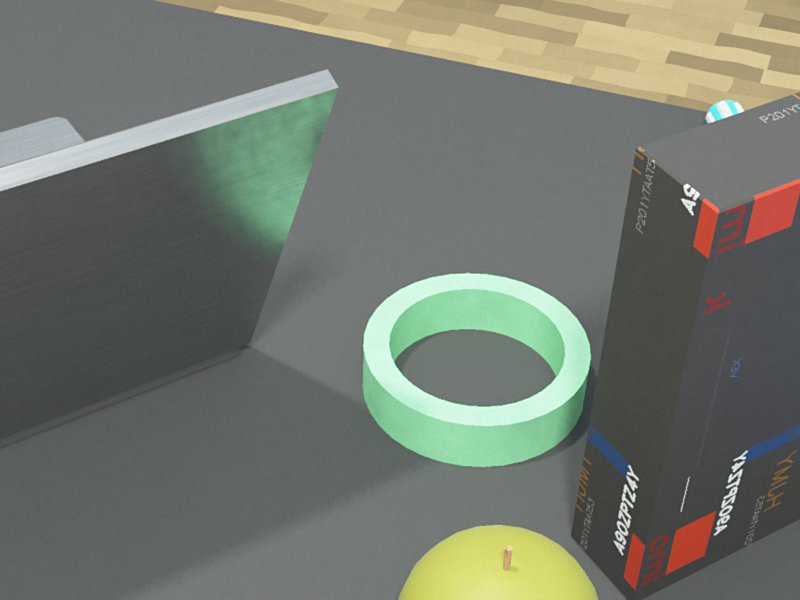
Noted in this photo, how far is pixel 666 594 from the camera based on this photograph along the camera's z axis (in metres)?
0.548

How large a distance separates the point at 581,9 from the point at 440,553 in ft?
6.913

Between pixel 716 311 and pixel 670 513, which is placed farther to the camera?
pixel 670 513

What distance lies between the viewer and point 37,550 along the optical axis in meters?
0.554

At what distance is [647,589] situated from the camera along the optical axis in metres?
0.542

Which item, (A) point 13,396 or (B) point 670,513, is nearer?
(B) point 670,513

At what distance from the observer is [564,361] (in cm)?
61.2

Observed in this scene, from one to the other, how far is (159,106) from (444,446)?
1.003 ft

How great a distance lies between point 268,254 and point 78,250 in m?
0.100

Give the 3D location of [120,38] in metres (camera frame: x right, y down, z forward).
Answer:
(-0.166, -0.155, 0.852)

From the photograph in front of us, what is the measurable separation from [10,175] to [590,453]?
0.767ft

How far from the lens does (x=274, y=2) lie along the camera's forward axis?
2467 mm

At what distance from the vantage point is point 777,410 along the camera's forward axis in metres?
0.515

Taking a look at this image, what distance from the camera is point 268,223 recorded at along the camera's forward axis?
1.783 ft

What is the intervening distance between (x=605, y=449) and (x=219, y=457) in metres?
0.166

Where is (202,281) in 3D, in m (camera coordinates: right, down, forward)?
(-0.077, -0.007, 0.558)

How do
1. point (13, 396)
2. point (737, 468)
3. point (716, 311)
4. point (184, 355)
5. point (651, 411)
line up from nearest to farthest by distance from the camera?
1. point (716, 311)
2. point (651, 411)
3. point (737, 468)
4. point (13, 396)
5. point (184, 355)

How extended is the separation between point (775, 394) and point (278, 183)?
193mm

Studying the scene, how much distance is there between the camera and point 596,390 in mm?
516

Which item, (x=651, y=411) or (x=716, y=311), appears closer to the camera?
(x=716, y=311)

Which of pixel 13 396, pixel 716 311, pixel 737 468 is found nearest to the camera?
pixel 716 311

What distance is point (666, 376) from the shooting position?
1.556 ft

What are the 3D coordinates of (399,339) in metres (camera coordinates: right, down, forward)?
(0.000, 0.018, 0.641)
